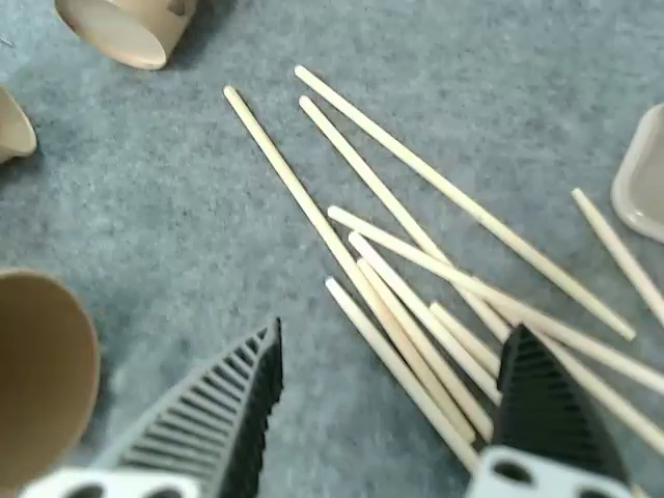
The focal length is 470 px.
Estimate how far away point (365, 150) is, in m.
0.216
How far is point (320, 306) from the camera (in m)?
0.191
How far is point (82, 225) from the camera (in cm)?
20.8
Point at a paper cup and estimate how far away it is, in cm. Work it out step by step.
Location: (49, 350)
Edge pixels: (49, 277), (49, 467)
Span in the image = 467 − 277 = 190 px
Real span ≈ 6.3 cm
Distance = focal length × real span / span in the image = 470 × 6.3 / 190 = 15.6 cm
